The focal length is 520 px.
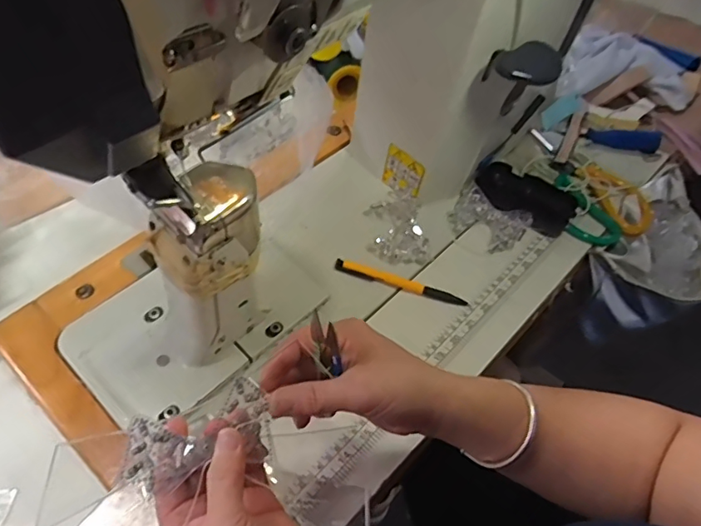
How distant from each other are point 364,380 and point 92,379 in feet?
0.854

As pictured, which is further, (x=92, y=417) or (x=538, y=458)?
(x=92, y=417)

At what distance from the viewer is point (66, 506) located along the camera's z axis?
397 mm

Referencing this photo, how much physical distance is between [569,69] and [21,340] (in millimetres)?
716

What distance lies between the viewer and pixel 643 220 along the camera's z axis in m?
0.574

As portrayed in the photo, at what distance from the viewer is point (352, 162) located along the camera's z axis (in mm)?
615

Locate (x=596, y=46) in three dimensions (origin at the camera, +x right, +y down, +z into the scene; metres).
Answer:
(0.335, -0.295, 0.712)

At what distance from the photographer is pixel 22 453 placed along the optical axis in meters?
0.421

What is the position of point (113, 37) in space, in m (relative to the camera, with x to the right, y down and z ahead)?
(-0.084, -0.079, 0.186)

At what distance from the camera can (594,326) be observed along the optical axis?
64.6 cm

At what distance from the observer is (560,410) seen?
366 mm

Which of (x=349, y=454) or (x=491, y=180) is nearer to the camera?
(x=349, y=454)

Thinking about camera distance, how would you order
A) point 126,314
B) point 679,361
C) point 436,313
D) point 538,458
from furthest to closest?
point 679,361 → point 436,313 → point 126,314 → point 538,458

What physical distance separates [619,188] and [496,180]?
0.460 feet

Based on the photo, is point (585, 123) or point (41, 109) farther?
point (585, 123)

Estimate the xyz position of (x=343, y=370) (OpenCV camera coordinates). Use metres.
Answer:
(-0.005, 0.070, 0.341)

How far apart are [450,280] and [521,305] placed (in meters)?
0.075

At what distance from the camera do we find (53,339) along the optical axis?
462mm

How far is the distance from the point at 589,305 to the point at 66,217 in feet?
2.008

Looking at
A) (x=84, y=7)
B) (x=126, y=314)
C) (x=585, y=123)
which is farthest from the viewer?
(x=585, y=123)

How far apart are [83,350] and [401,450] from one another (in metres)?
0.283

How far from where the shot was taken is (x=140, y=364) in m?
0.450

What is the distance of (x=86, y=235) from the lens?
0.561 m
